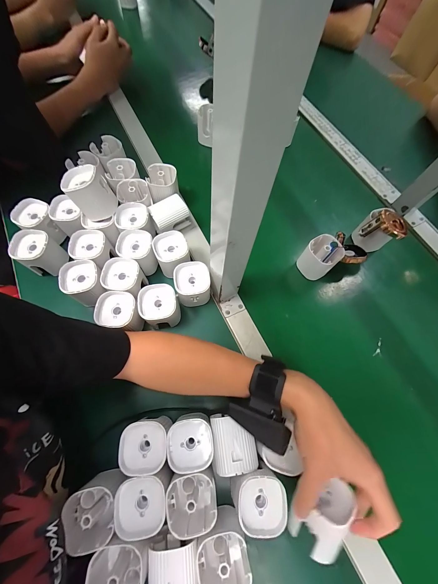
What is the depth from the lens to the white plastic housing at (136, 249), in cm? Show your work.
Edges: (145, 231), (145, 276)
Physical size across the line of sight ≈ 7.7 cm
Size in the image = 276 - 231 = 45 px
Focal length ≈ 230 px
Distance = focal length · physical size / size in the image = 230 · 7.7 / 45 = 39.4 cm
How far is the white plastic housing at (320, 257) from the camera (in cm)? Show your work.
Edges: (300, 273), (337, 239)
Physical size across the line of sight ≈ 8.9 cm
Size in the image = √((337 - 300)² + (273 - 239)²) = 50 px
Distance = focal length · physical size / size in the image = 230 · 8.9 / 50 = 40.9 cm
